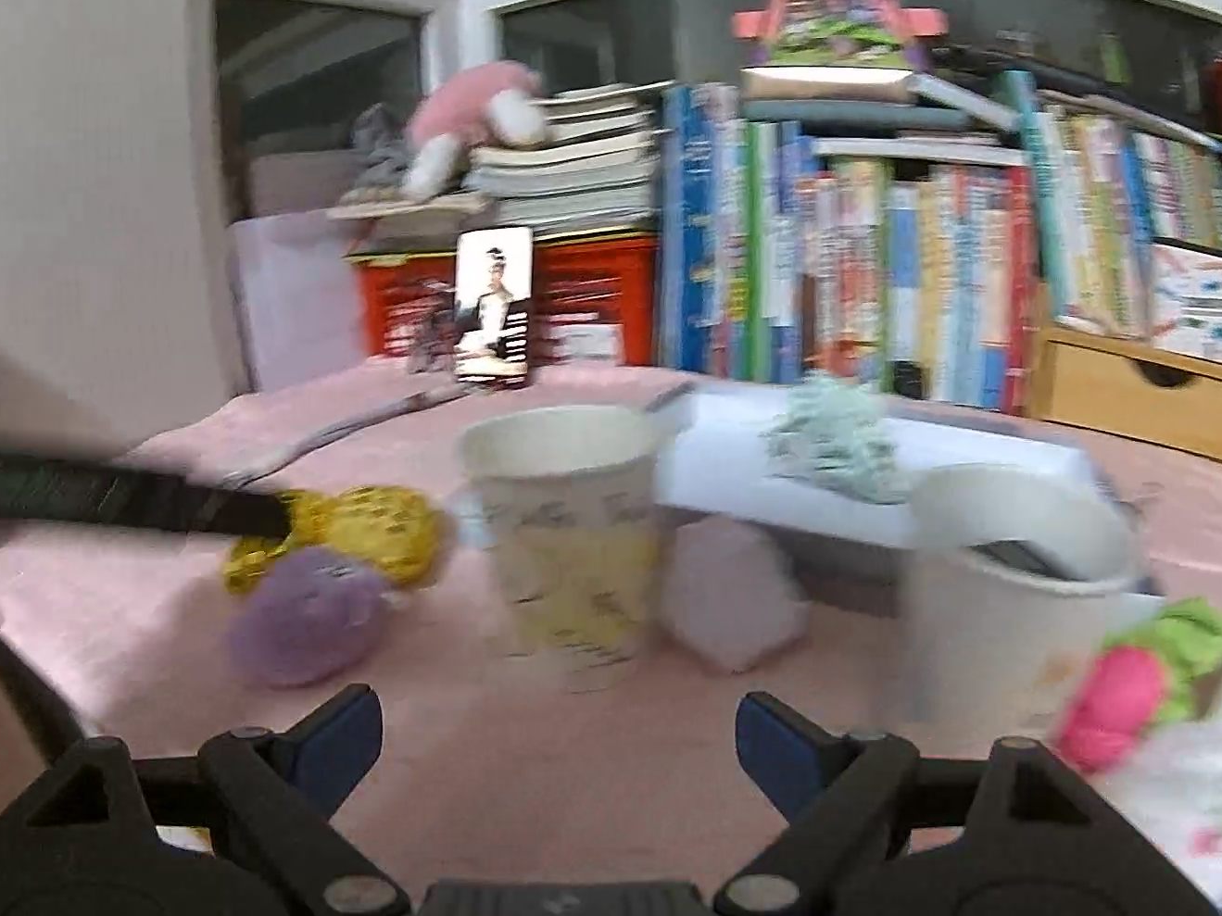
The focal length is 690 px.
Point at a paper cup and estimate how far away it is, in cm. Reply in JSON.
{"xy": [566, 542], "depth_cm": 21.4}
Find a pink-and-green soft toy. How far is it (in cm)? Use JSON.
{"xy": [1145, 680], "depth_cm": 15.1}
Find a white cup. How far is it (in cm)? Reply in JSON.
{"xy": [1026, 589], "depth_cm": 13.3}
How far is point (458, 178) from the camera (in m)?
0.66
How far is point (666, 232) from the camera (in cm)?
61.2
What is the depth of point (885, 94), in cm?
49.0
